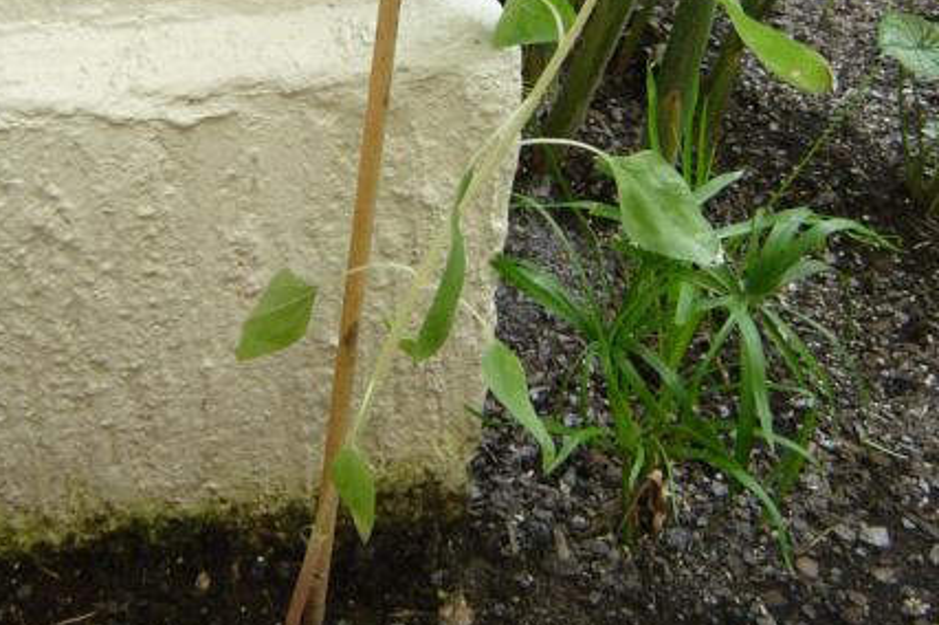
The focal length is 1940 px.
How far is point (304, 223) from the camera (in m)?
1.337
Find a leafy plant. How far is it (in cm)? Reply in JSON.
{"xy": [559, 29], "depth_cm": 111.5}
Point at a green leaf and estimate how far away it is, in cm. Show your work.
Position in the image: (445, 287)
Edge pixels: (423, 362), (471, 168)
Span in the image = √((471 − 423)² + (362 − 168)²) = 200 px
Real span ≈ 10.7 cm
Distance = focal length × real span / span in the image = 1940 × 10.7 / 200 = 103.8 cm
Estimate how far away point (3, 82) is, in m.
1.253
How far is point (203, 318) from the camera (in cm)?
135.6
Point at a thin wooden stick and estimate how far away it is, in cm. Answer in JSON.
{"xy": [374, 91], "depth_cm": 110.2}
